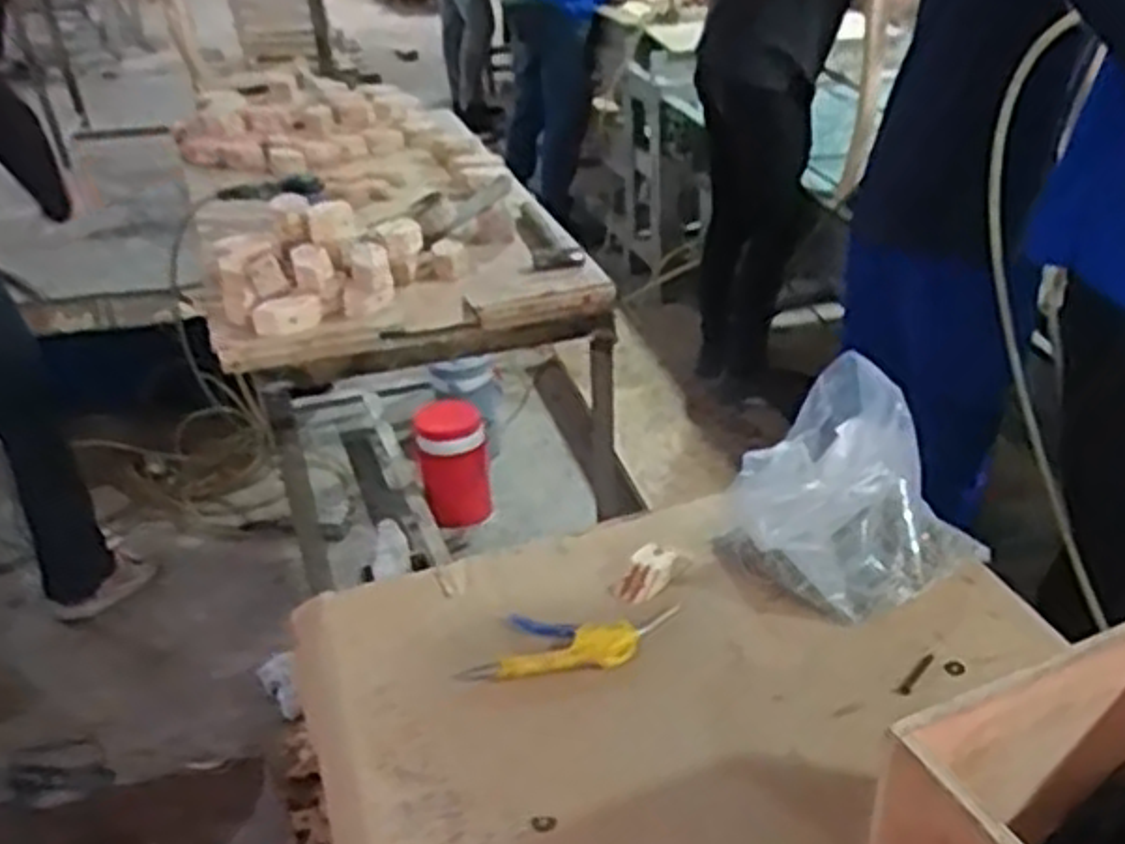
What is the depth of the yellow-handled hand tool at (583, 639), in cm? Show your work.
Opposite edges: (457, 676), (679, 608)
Actual span across the view ≈ 21.7 cm
Span in pixels = √((679 − 457)² + (676 − 608)²) = 232 px
Focal length ≈ 1080 px
Distance from the camera = focal length × actual span / span in pixels = 1080 × 21.7 / 232 = 101.0 cm
